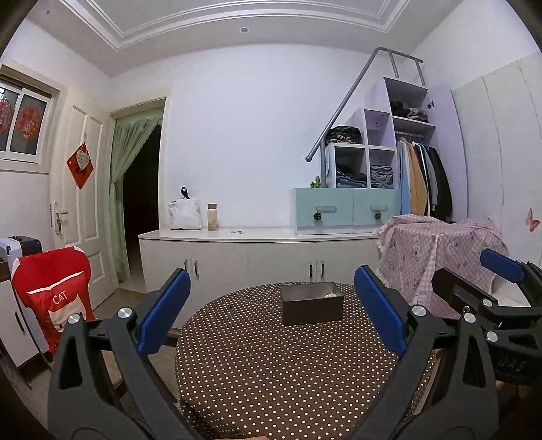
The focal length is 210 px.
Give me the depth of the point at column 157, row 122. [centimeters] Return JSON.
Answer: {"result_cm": 177.8}
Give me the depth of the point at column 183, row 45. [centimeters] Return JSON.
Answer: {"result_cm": 151.8}
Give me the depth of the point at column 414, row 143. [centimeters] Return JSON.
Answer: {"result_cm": 124.6}
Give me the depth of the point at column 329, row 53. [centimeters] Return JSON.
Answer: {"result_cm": 158.0}
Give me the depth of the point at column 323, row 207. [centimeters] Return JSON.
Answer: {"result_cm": 124.8}
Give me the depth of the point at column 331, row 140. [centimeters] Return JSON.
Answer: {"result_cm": 129.9}
